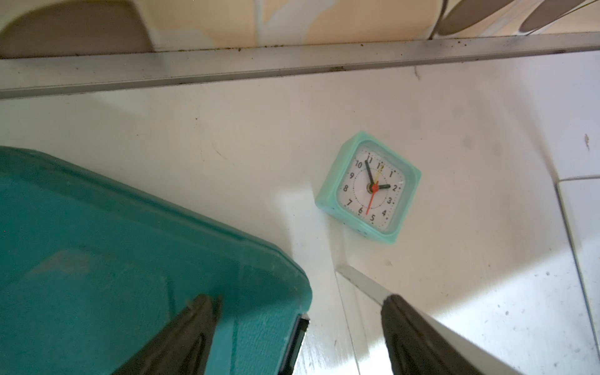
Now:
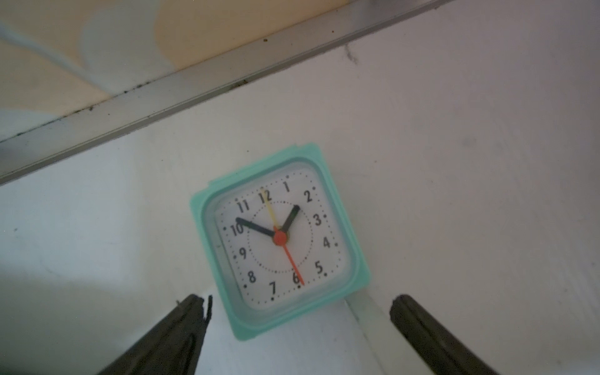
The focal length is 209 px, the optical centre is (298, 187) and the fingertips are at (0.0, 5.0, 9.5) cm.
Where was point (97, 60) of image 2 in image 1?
[275, 21]
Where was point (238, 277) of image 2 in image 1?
[343, 182]
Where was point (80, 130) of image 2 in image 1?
[229, 63]
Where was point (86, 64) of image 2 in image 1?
[265, 21]
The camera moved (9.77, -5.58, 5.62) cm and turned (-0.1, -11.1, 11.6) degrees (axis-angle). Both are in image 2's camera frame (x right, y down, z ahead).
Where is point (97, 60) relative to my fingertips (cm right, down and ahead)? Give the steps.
Same point in image 1: (275, 21)
Lens distortion: small
Without the rotation = (275, 21) rotated by (0.1, 11.1, -11.6) degrees = (283, 27)
Parallax in x = 283 - 97 = 186 px
Pixels from centre = 283 - 298 = -15 px
Depth = (focal length × move right - pixels from centre × move ahead) / parallax = (209 × 9.77 - (-15) × 5.62) / 186 = (2041.93 - (-84.3)) / 186 = 2126.23 / 186 = 11.4 cm
Right of the camera ≈ -11.0 cm
Down from the camera ≈ -6.5 cm
From the fingertips = (right, down, depth) - fingertips = (-11.0, -6.5, 11.4) - (0.0, 5.0, 9.5) = (-11.0, -11.5, 1.9) cm
Would closing now pinch that exact spot? no
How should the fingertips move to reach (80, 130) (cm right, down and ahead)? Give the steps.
Same point in image 1: (229, 63)
Lens distortion: small
Without the rotation = (229, 63) rotated by (0.1, 11.1, -11.6) degrees = (249, 81)
Parallax in x = 249 - 80 = 169 px
Pixels from centre = 249 - 298 = -49 px
Depth = (focal length × move right - pixels from centre × move ahead) / parallax = (209 × 9.77 - (-49) × 5.62) / 169 = (2041.93 - (-275.38)) / 169 = 2317.31 / 169 = 13.7 cm
Right of the camera ≈ -14.4 cm
Down from the camera ≈ -3.5 cm
From the fingertips = (right, down, depth) - fingertips = (-14.4, -3.5, 13.7) - (0.0, 5.0, 9.5) = (-14.4, -8.5, 4.2) cm
Would closing now pinch that exact spot? no
